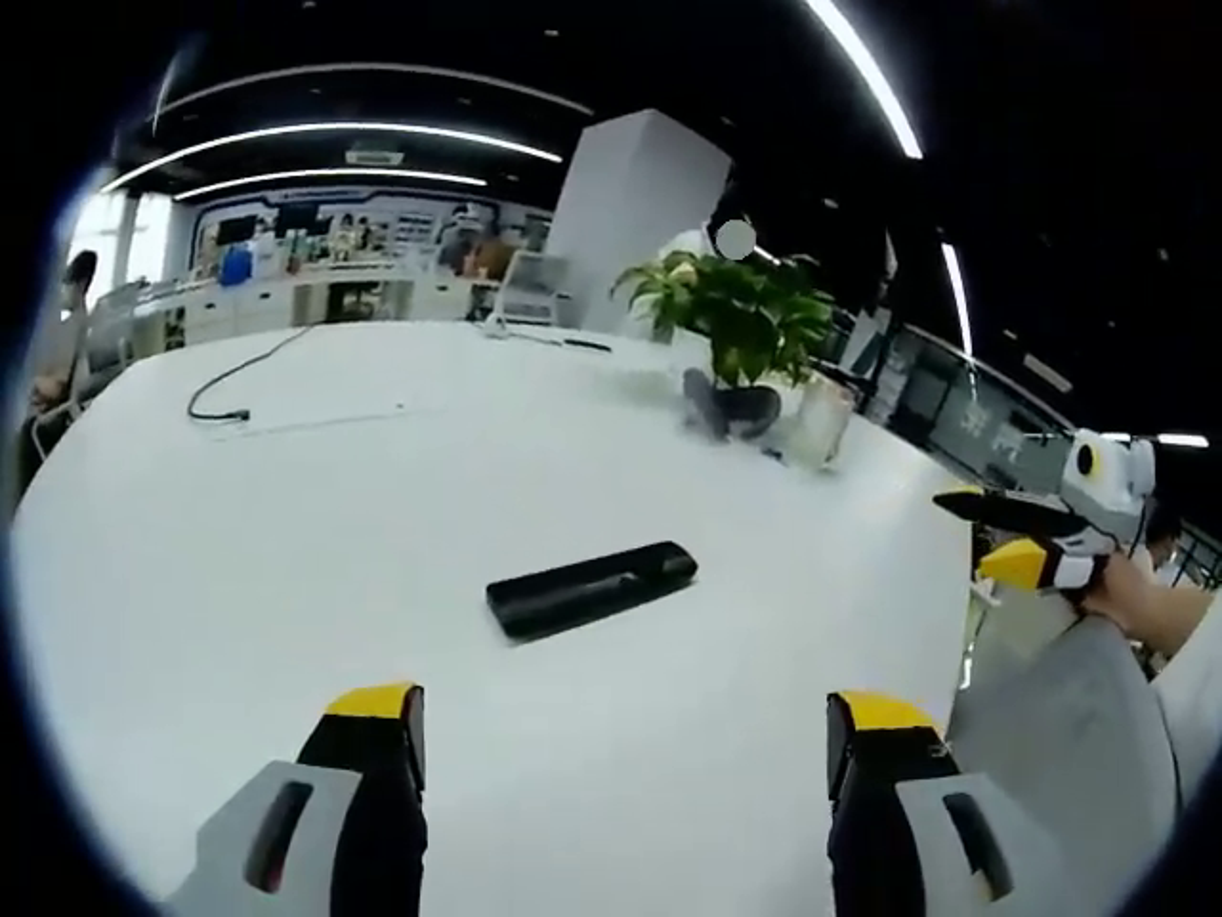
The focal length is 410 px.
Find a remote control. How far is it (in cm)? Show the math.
Pixel: (590, 589)
Endpoints: (586, 559), (601, 619)
Size in pixels = √((601 - 586)² + (619 - 559)²) = 62 px
Actual size ≈ 4.1 cm
Distance = focal length × actual size / size in pixels = 410 × 4.1 / 62 = 27.1 cm
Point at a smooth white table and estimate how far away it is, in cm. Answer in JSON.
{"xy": [287, 554], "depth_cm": 19.6}
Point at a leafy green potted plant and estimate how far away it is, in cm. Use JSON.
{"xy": [749, 329], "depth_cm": 59.3}
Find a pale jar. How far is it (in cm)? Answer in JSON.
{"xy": [818, 423], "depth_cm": 59.1}
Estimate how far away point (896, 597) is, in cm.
35.4
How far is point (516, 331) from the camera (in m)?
0.93
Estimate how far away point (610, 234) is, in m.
2.58
